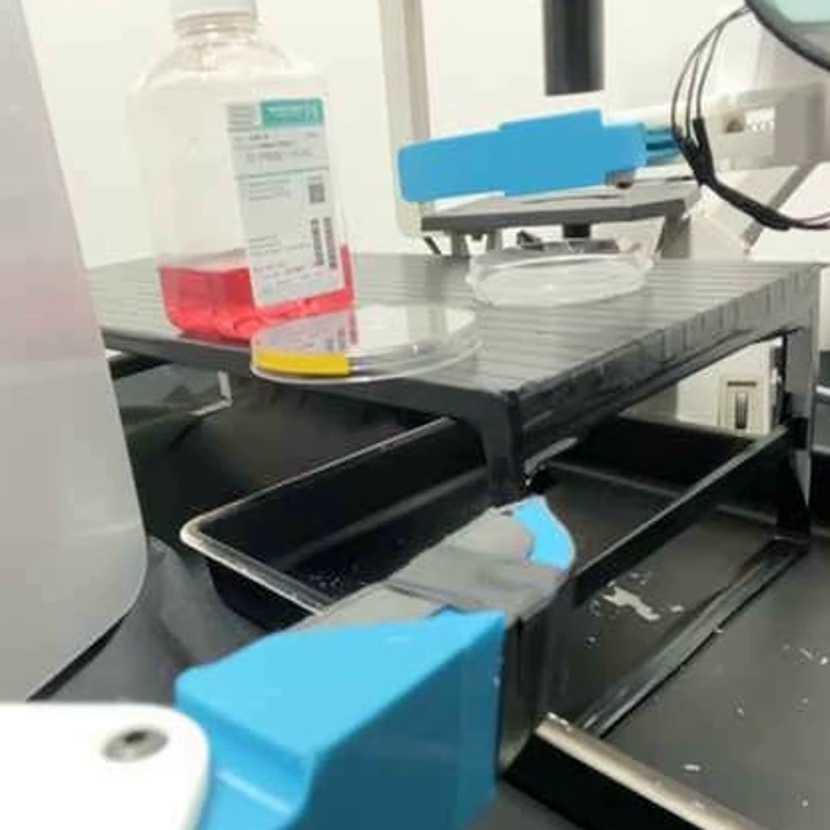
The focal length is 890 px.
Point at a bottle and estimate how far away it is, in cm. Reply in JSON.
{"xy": [230, 114], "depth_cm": 37.3}
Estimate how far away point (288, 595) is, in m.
0.411
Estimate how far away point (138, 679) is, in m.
0.419
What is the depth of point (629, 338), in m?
0.328
